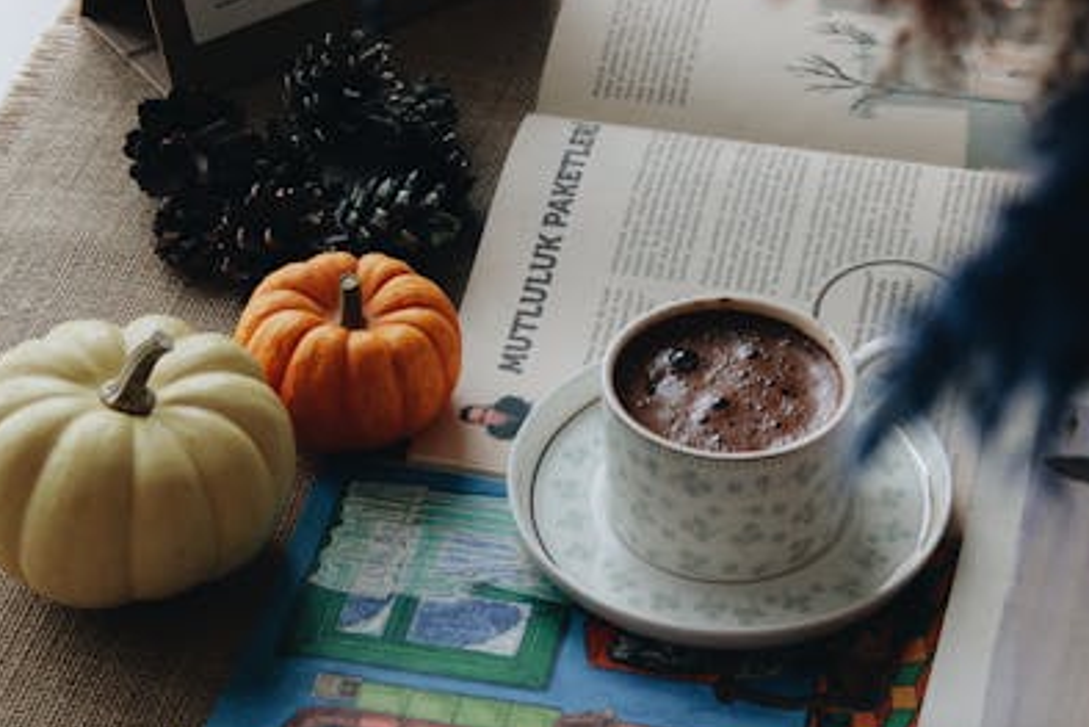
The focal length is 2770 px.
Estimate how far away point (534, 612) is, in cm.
79.9
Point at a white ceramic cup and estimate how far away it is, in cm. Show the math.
Location: (739, 482)
Opposite edges: (614, 529), (888, 346)
Size in pixels = √((888 - 614)² + (529 - 346)²) = 329 px
Physical size ≈ 9.2 cm
Depth = focal length × physical size / size in pixels = 2770 × 9.2 / 329 = 77.5 cm
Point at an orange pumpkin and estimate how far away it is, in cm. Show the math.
Location: (355, 349)
Opposite edges: (250, 302), (449, 391)
Size in pixels = √((449 - 250)² + (391 - 302)²) = 218 px
Physical size ≈ 6.5 cm
Depth = focal length × physical size / size in pixels = 2770 × 6.5 / 218 = 82.6 cm
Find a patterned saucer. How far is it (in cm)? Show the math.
Location: (720, 606)
Opposite edges: (515, 512), (924, 562)
Size in pixels = √((924 - 515)² + (562 - 512)²) = 412 px
Physical size ≈ 12.0 cm
Depth = focal length × physical size / size in pixels = 2770 × 12.0 / 412 = 80.7 cm
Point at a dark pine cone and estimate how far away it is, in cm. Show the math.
Location: (244, 230)
Opposite edges: (156, 244), (330, 219)
Size in pixels = √((330 - 156)² + (244 - 219)²) = 176 px
Physical size ≈ 5.7 cm
Depth = focal length × physical size / size in pixels = 2770 × 5.7 / 176 = 89.7 cm
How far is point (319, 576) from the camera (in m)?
0.811
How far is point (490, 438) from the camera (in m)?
0.849
